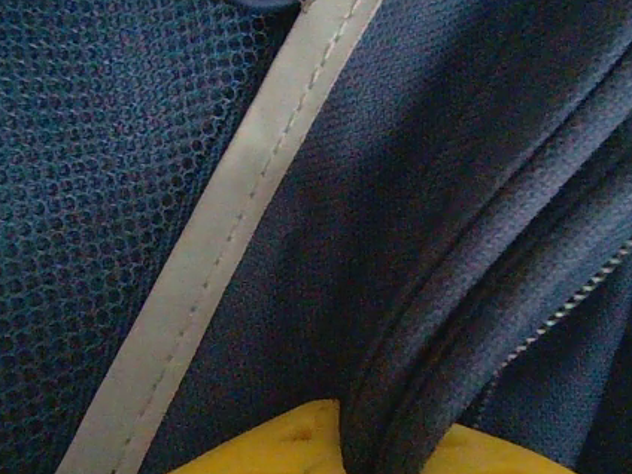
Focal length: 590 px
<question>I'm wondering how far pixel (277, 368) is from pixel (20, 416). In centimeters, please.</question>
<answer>4.7cm</answer>
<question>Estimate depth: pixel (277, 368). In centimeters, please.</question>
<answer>12.1cm</answer>
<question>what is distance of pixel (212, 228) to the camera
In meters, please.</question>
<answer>0.111m</answer>
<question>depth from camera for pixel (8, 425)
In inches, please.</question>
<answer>4.2in</answer>
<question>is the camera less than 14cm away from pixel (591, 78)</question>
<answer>yes</answer>
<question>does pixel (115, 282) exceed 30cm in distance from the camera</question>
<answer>no</answer>
